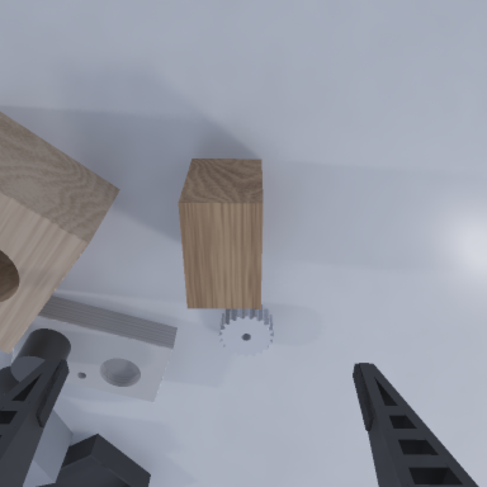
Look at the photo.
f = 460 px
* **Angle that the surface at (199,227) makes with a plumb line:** 90 degrees
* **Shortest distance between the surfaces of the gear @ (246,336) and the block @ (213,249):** 36 mm
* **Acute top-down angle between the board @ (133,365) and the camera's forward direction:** 73 degrees
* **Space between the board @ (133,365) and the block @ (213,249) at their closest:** 61 mm
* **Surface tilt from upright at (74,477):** 90 degrees
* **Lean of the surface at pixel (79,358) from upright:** 90 degrees
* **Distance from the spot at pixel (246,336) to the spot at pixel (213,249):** 100 mm
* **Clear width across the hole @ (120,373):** 26 mm
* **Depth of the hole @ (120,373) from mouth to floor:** 8 mm
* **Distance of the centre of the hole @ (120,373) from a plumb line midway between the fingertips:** 142 mm
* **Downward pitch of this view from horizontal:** 58 degrees
